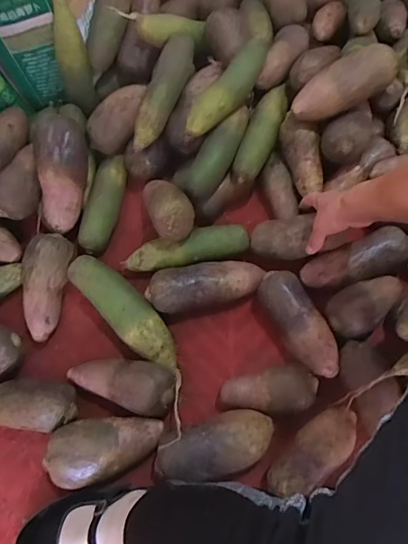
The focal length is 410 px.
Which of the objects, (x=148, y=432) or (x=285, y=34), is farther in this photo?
(x=285, y=34)

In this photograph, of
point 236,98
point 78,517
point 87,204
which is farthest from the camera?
point 87,204

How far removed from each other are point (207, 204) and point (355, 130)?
0.846 feet

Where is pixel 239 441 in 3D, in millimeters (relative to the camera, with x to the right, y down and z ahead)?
(45, 219, 528)

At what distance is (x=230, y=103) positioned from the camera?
63.3 centimetres

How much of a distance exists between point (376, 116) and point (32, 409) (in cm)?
73.0

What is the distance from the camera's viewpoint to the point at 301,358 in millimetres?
601

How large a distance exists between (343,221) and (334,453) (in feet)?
0.96

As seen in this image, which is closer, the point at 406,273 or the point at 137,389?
the point at 137,389

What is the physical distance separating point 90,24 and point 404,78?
0.56 meters

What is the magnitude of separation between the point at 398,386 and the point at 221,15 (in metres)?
0.64

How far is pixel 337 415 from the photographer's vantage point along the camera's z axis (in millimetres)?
554

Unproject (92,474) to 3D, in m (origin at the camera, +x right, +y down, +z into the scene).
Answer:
(-0.147, 0.266, 0.540)

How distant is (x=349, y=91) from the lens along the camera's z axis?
0.62 m

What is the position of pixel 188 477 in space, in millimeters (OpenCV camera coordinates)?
(-19, 264, 525)

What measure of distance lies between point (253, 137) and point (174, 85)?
0.15 meters

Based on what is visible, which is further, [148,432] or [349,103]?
[349,103]

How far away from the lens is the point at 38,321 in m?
0.64

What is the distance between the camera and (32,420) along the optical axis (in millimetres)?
559

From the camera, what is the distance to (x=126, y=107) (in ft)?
2.31

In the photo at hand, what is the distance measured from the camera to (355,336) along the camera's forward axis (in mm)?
597

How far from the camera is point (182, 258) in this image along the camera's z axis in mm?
668

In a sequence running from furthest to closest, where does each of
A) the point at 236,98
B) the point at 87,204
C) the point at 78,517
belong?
the point at 87,204
the point at 236,98
the point at 78,517
